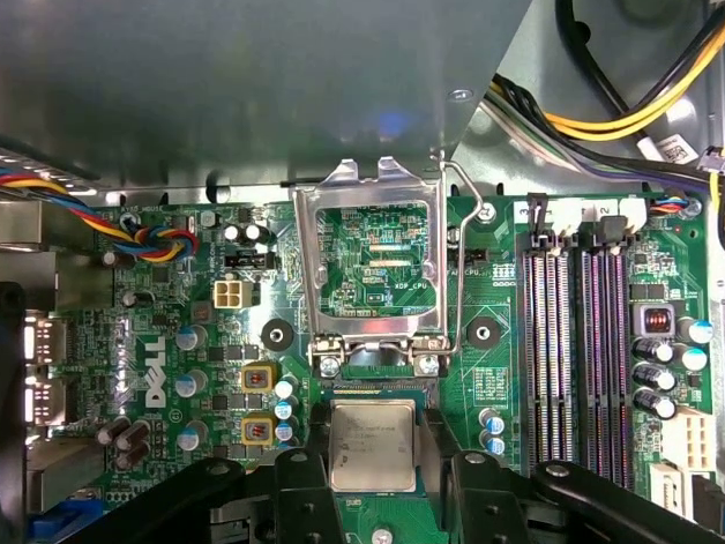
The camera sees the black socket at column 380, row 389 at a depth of 6 inches.
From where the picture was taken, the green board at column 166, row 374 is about 7 inches away.
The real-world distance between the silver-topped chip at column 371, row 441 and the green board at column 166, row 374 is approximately 3 inches.
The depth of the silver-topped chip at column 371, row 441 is 6 inches.
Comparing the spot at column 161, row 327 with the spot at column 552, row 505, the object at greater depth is the spot at column 161, row 327.
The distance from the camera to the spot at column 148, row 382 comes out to 7 inches.
